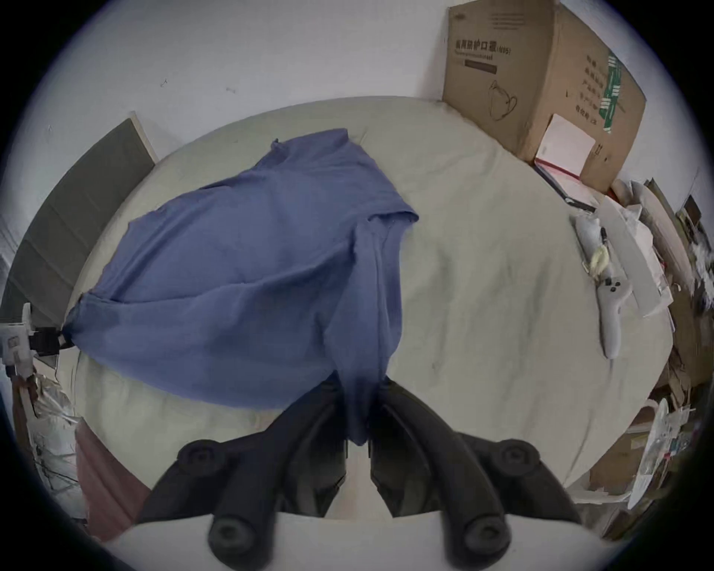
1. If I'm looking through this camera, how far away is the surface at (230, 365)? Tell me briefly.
The distance from the camera to the surface at (230, 365) is 15.6 cm.
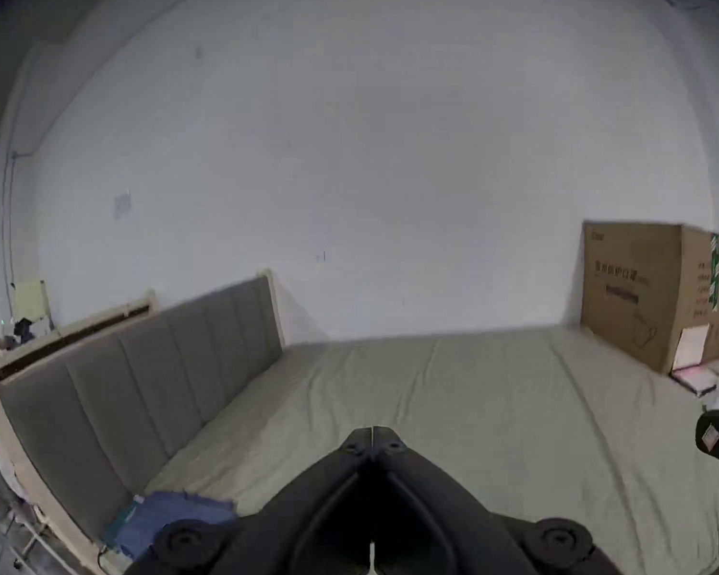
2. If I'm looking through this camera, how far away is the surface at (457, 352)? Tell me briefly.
The distance from the camera to the surface at (457, 352) is 95.0 cm.
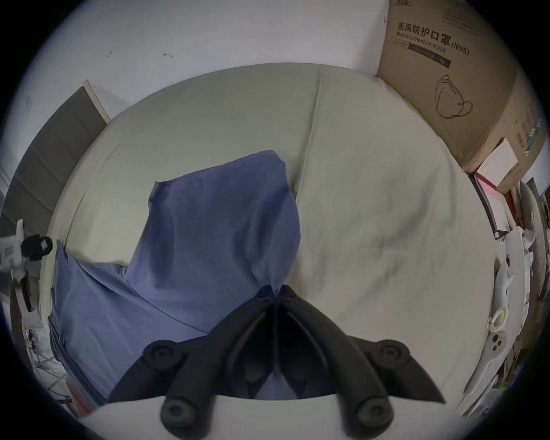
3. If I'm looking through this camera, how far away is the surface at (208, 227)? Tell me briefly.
The distance from the camera to the surface at (208, 227) is 14.6 cm.
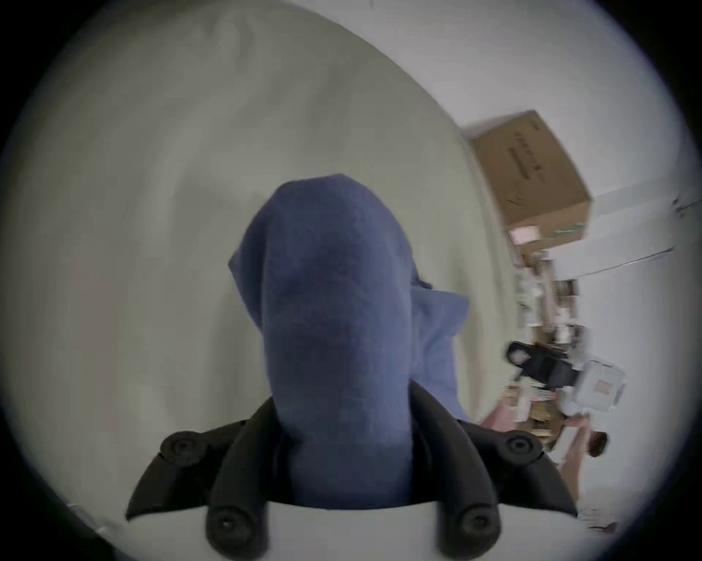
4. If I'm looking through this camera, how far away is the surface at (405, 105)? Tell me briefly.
The distance from the camera to the surface at (405, 105) is 35.0 cm.
